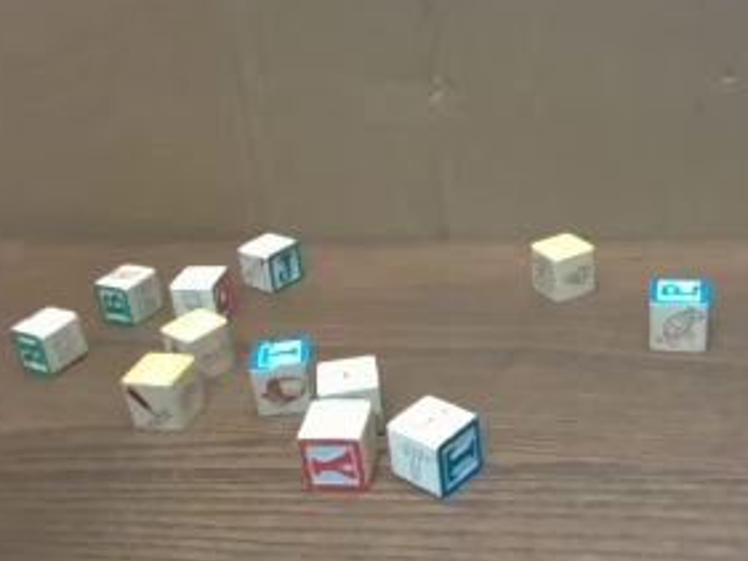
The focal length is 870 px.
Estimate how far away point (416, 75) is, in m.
0.608
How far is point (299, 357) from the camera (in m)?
0.458
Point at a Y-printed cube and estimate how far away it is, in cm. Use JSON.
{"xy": [435, 426], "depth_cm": 38.7}
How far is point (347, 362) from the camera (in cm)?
44.5
